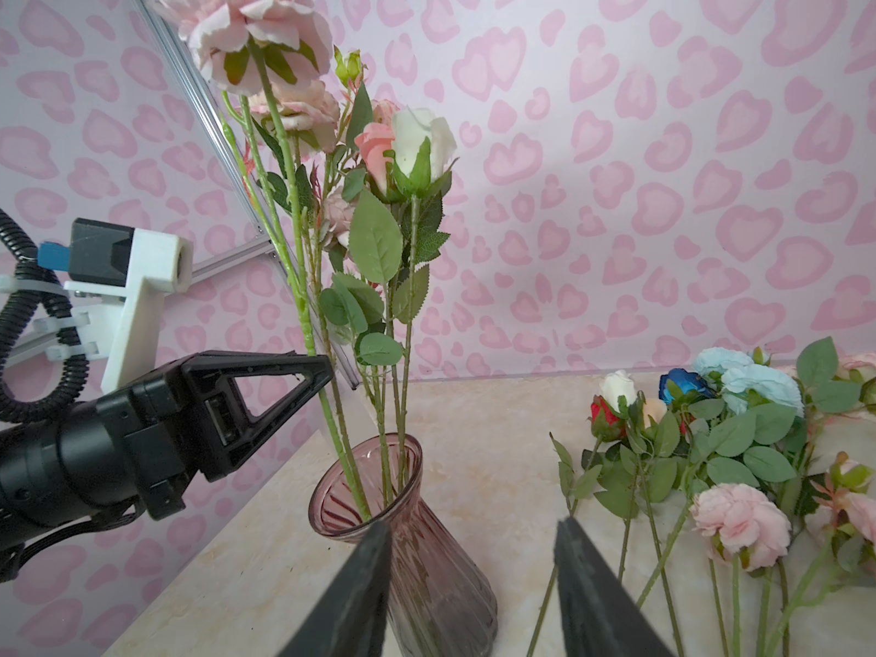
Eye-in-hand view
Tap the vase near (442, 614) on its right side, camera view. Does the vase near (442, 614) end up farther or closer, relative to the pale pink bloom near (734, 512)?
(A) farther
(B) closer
(A) farther

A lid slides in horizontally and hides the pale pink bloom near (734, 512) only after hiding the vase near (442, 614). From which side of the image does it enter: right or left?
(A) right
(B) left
(B) left

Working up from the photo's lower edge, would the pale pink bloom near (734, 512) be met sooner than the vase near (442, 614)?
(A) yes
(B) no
(B) no

